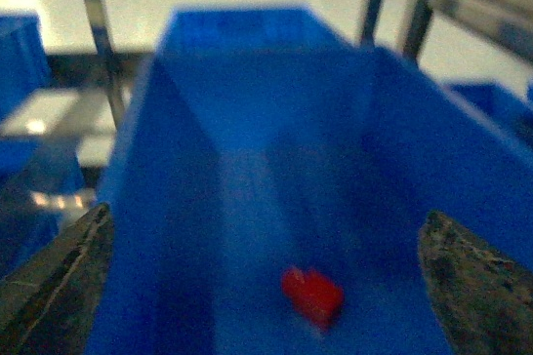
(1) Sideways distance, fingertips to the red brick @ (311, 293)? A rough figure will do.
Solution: right 69 mm
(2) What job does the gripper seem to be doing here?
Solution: It seems to be reaching into a bin to pick up a small item, or it may have just dropped it there.
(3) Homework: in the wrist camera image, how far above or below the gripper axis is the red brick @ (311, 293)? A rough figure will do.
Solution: down 249 mm
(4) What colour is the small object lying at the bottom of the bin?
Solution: It is red.
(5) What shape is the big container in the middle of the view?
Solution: It looks like a deep, open-topped rectangular box.
